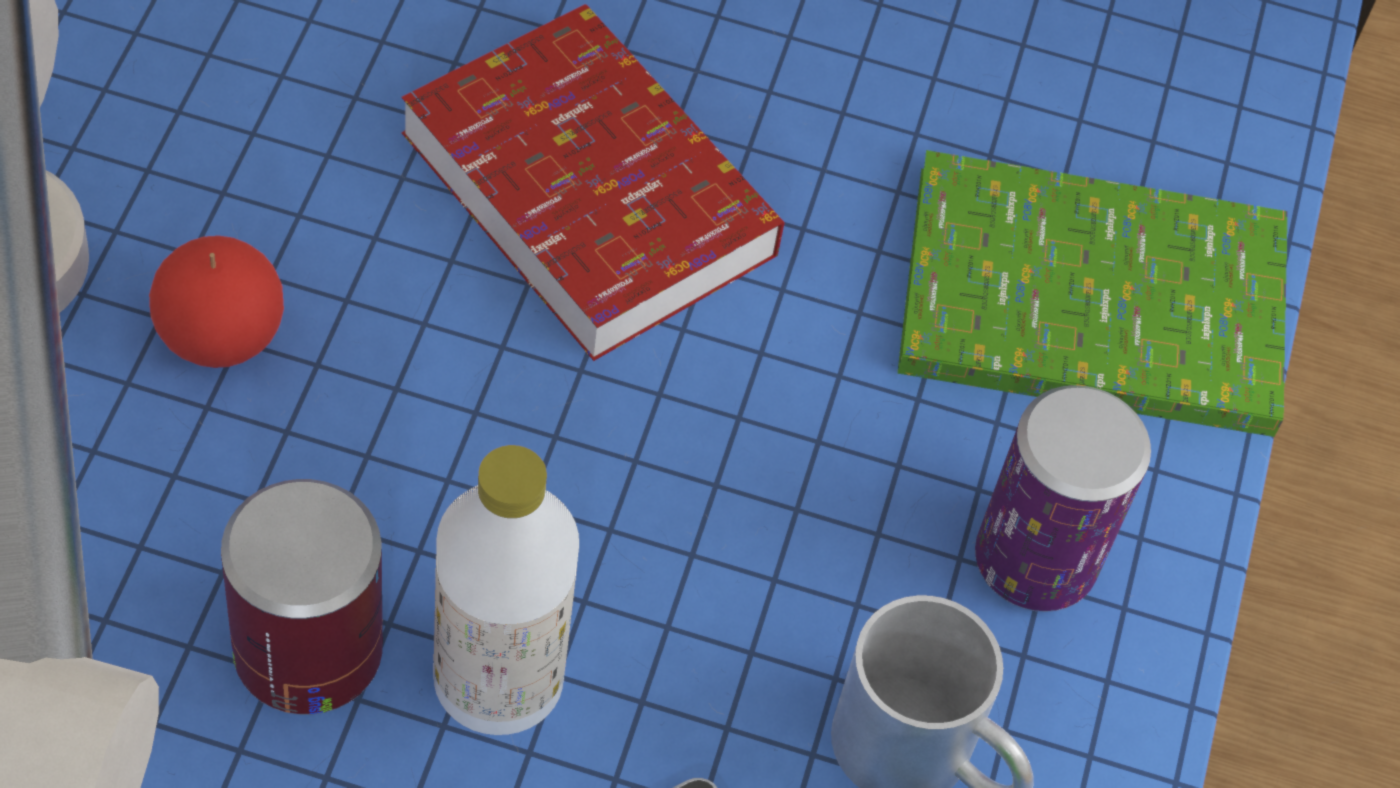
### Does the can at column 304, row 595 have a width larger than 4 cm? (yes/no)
Yes

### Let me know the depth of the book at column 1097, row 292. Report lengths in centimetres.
147 cm

